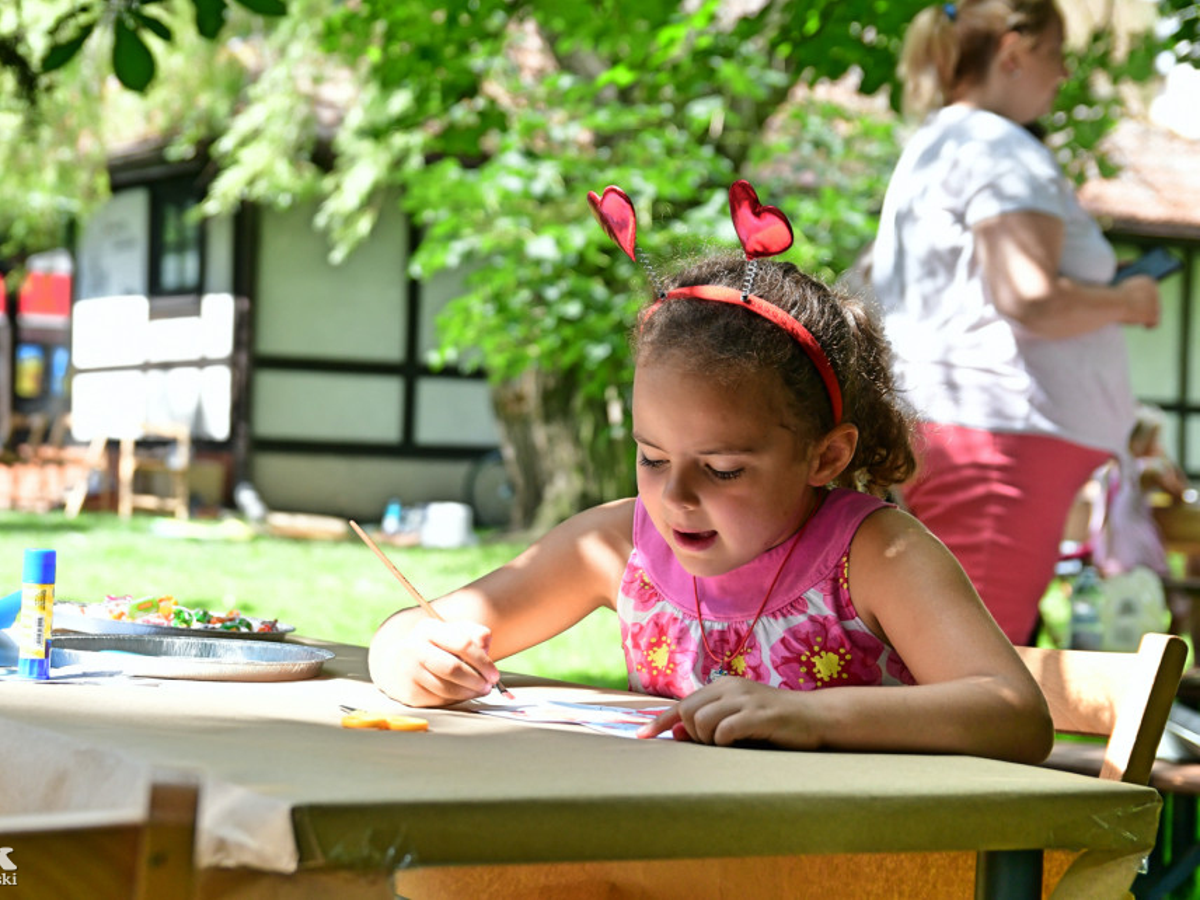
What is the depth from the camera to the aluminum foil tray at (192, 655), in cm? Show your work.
Opposite edges: (51, 651), (324, 665)
Actual size across the view ≈ 30.0 cm
Size in pixels = √((324 - 51)² + (665 - 651)²) = 273 px
Focal length ≈ 1610 px
Distance = focal length × actual size / size in pixels = 1610 × 30.0 / 273 = 176.9 cm
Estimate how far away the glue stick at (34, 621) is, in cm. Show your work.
Opposite edges: (40, 548), (31, 678)
Actual size across the view ≈ 13.0 cm
Size in pixels = √((40 - 31)² + (678 - 548)²) = 130 px
Distance = focal length × actual size / size in pixels = 1610 × 13.0 / 130 = 161.0 cm
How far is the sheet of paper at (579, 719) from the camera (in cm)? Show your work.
Opposite edges: (470, 710), (649, 724)
Actual size across the view ≈ 16.7 cm
Size in pixels = √((649 - 470)² + (724 - 710)²) = 180 px
Distance = focal length × actual size / size in pixels = 1610 × 16.7 / 180 = 149.4 cm
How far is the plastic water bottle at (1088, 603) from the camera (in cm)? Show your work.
Opposite edges: (1086, 565), (1086, 650)
Actual size across the view ≈ 33.6 cm
Size in pixels = 650 - 565 = 85 px
Distance = focal length × actual size / size in pixels = 1610 × 33.6 / 85 = 636.4 cm
